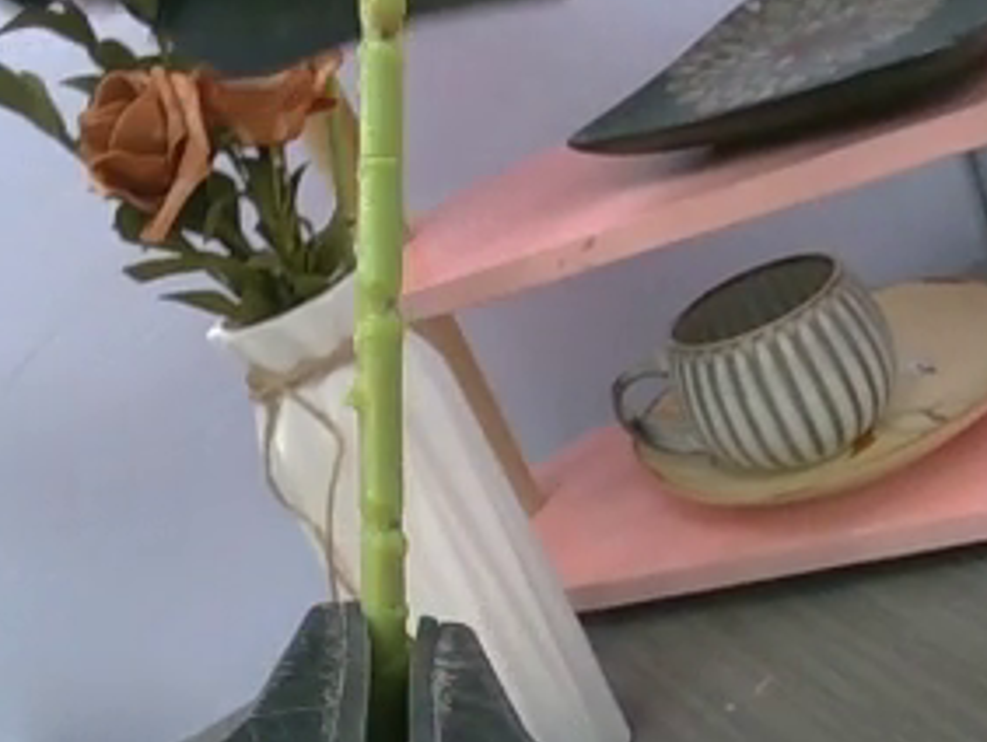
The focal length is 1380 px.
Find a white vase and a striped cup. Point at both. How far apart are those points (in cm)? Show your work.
White vase: at (484, 575), depth: about 52.2 cm
Striped cup: at (778, 365), depth: about 59.6 cm
Offset in the image plane: about 15.8 cm
Depth offset = 59.6 - 52.2 = 7.4 cm
Straight-line distance = sqrt(offset in the image plane^2 + depth offset^2) = sqrt(15.8^2 + 7.4^2) = 17.4 cm
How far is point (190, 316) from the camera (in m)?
0.782
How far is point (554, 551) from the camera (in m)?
0.701
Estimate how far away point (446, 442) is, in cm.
51.1
